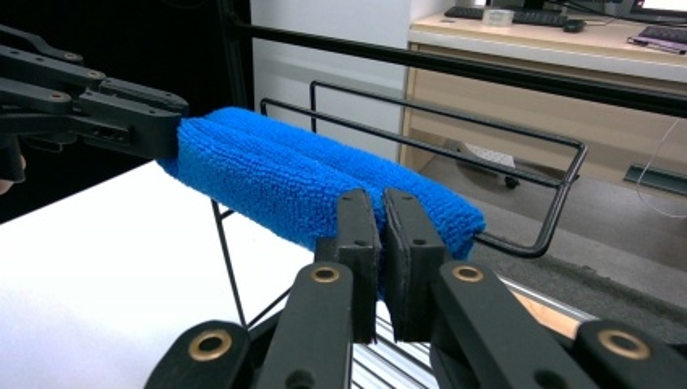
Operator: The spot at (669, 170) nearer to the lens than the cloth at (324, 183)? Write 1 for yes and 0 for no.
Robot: 0
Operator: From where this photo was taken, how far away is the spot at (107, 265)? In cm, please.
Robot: 46.9
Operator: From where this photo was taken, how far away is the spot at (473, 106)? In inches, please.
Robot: 52.7
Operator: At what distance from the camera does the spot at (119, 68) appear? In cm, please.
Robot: 134.1
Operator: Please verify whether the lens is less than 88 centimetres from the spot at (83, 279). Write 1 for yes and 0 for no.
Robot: 1
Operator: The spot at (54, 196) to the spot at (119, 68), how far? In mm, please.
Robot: 571
